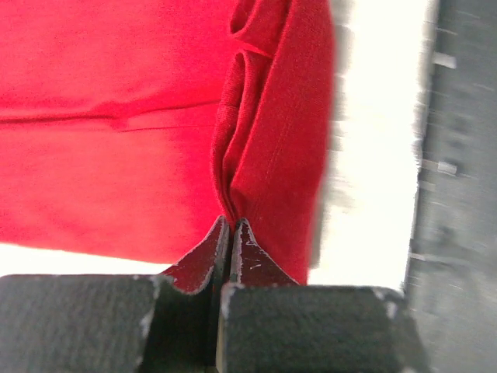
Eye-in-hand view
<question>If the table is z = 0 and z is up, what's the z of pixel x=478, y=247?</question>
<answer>0 mm</answer>
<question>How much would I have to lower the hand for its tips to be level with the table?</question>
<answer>49 mm</answer>
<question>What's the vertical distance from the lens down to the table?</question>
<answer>182 mm</answer>
